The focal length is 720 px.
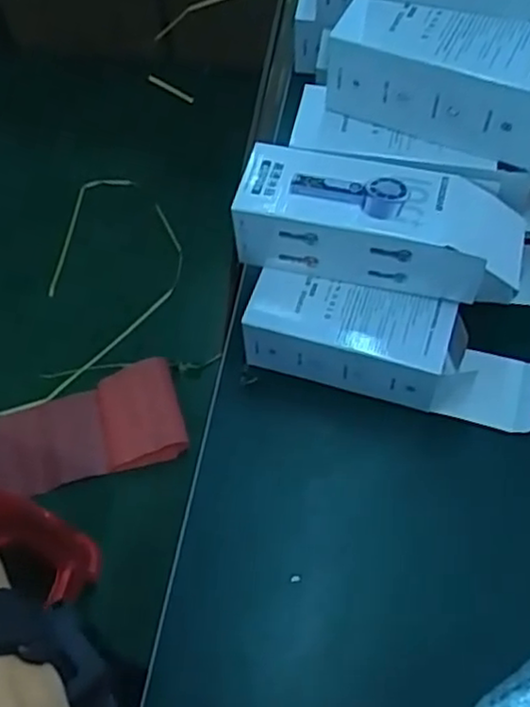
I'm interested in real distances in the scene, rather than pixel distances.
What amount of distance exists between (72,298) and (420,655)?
116.2 centimetres

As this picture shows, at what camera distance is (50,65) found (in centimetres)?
202.9

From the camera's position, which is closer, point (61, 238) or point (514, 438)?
point (514, 438)

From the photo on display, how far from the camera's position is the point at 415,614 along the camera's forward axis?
1.981ft

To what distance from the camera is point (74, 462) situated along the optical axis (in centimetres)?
148.3

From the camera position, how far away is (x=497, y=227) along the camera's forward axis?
53.4 centimetres

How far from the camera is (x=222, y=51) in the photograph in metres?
1.738

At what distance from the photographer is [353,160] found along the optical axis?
56.5 centimetres

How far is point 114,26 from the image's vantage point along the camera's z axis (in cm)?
201.1

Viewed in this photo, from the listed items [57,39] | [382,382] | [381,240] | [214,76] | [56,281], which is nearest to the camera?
[381,240]

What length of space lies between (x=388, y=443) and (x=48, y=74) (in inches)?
72.22

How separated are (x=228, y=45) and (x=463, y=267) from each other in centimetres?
137.0

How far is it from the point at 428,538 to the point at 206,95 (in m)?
1.502

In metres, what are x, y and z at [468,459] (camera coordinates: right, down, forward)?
(0.168, 0.088, 0.601)

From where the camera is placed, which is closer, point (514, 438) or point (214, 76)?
point (514, 438)

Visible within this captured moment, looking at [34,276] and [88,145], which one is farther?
[88,145]

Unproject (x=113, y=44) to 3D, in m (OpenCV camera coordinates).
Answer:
(-0.412, -0.839, 1.945)

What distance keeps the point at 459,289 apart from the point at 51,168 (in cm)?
147.2

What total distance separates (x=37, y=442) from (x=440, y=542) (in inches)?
42.60

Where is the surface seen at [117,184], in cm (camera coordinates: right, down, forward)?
(-36.1, -41.2, 174.2)

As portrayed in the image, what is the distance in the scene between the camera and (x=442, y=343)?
568 millimetres

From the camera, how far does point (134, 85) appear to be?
6.565 ft

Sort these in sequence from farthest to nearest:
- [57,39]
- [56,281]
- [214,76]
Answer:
[57,39] → [214,76] → [56,281]
